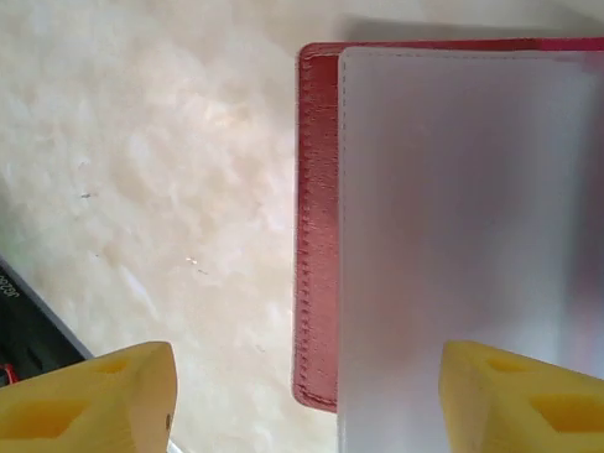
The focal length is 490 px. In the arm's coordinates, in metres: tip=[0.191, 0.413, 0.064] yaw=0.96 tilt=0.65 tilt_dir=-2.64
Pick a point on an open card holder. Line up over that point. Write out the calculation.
Open card holder: at (316, 251)
Where the gripper would land: (416, 275)
Gap right in the picture ≈ -0.029 m
Gap up in the picture ≈ 0.004 m
Picture right, in the arm's axes = (cos(yaw), sin(yaw)) = (cos(0.96), sin(0.96)) = (0.574, 0.819)
Picture up, in the arm's axes = (-sin(yaw), cos(yaw)) = (-0.819, 0.574)
Move = gap right × picture right + gap up × picture up = -0.029 × (0.574, 0.819) + 0.004 × (-0.819, 0.574) = (-0.020, -0.021) m
Target = tip + move = (0.191, 0.413) + (-0.020, -0.021) = (0.171, 0.392) m
Distance to move = √((-0.020)² + (-0.021)²) = 0.029 m
Lined up before the move (within 0.02 m)? 0.029 ≥ 0.02, so no
